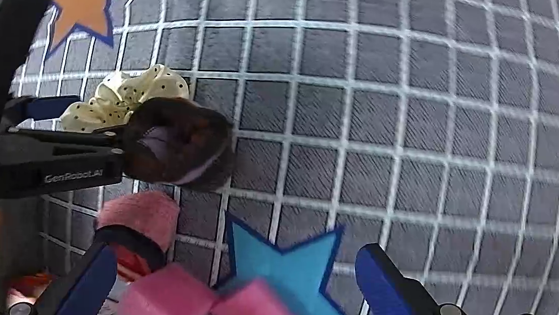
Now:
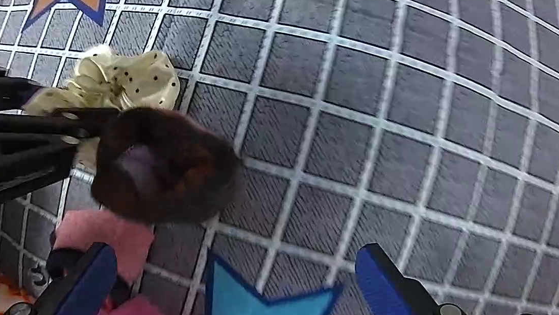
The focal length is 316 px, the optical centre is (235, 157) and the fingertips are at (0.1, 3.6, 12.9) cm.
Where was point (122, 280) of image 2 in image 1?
[158, 248]
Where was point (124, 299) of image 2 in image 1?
[159, 265]
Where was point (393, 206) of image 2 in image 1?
[374, 150]
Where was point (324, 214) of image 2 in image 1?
[316, 166]
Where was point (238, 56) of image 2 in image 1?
[226, 51]
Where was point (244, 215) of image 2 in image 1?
[250, 178]
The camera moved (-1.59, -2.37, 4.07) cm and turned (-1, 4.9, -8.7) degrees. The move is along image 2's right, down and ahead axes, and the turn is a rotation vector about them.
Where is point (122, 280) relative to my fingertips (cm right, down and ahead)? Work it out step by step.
In image 1: (158, 248)
Lens distortion: too large to triangulate
Estimated depth ≈ 17.1 cm
Right of the camera ≈ -6.8 cm
Down from the camera ≈ 7.4 cm
Offset = (right, down, depth) - fingertips = (-6.8, 7.4, 17.1) - (0.1, 3.6, 12.9) = (-6.9, 3.8, 4.2) cm
Would the fingertips close on that exact spot? no
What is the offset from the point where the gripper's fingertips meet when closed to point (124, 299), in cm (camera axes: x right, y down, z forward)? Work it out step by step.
In image 1: (159, 265)
Lens distortion: too large to triangulate
Estimated depth ≈ 17.5 cm
Right of the camera ≈ -7.0 cm
Down from the camera ≈ 8.9 cm
Offset = (right, down, depth) - fingertips = (-7.0, 8.9, 17.5) - (0.1, 3.6, 12.9) = (-7.1, 5.3, 4.6) cm
Would the fingertips close on that exact spot? no
